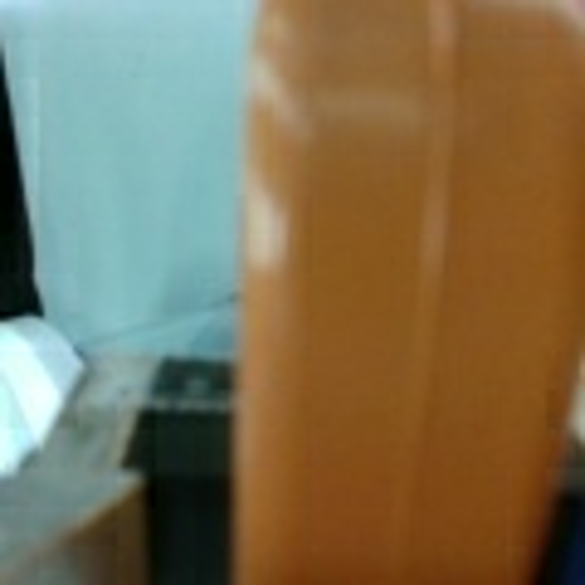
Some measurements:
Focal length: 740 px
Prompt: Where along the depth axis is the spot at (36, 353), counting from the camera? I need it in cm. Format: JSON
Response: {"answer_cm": 20.1}

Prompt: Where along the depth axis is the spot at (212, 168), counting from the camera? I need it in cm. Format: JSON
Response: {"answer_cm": 28.8}

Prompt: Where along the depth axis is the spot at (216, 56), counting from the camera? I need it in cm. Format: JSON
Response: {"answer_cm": 27.4}

